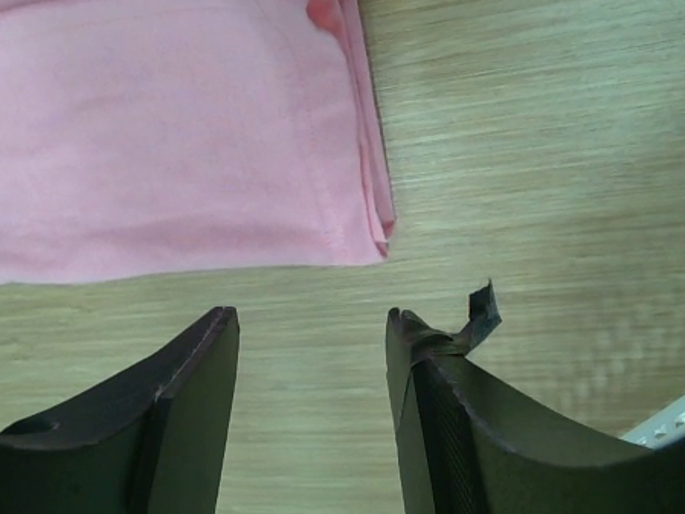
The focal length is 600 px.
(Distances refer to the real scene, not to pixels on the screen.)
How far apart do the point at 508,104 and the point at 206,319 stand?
129 mm

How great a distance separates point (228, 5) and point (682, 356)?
225 millimetres

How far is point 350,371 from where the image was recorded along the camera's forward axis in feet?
0.94

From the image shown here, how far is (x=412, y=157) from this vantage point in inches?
8.62

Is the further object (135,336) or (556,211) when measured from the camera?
(135,336)

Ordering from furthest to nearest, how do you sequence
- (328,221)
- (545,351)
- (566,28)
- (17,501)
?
(545,351) > (328,221) > (566,28) > (17,501)

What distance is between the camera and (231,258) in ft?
0.83

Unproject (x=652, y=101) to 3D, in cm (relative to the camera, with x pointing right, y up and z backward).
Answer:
(10.0, 5.1, -19.5)

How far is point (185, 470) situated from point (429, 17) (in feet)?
0.51

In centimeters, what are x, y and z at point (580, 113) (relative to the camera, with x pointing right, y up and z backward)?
(7.9, 4.8, -20.1)

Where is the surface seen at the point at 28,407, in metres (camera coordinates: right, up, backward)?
(-0.185, -0.089, -0.344)

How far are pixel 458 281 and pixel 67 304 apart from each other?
18.8cm

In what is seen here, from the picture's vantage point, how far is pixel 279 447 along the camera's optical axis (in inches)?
12.97

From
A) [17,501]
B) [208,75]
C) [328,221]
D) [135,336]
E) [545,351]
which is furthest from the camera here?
[135,336]

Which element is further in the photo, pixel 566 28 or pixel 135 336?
pixel 135 336

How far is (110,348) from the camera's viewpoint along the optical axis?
303 millimetres

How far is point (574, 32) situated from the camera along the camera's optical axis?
18.6cm

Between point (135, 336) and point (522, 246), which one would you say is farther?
point (135, 336)

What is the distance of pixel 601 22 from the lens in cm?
18.4

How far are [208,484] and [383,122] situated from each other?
141 mm

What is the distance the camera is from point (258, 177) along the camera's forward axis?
0.754 ft

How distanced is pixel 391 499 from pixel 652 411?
5.81 inches

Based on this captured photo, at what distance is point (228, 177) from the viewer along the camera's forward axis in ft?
0.76
